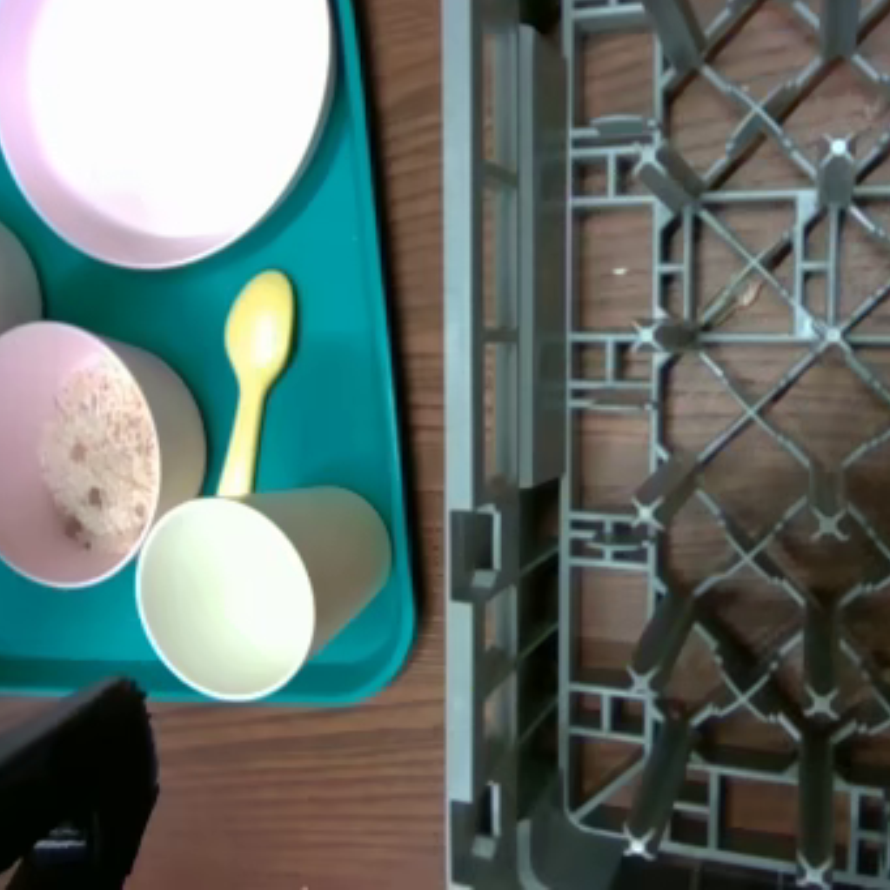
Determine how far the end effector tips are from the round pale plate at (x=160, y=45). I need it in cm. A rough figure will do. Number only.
41
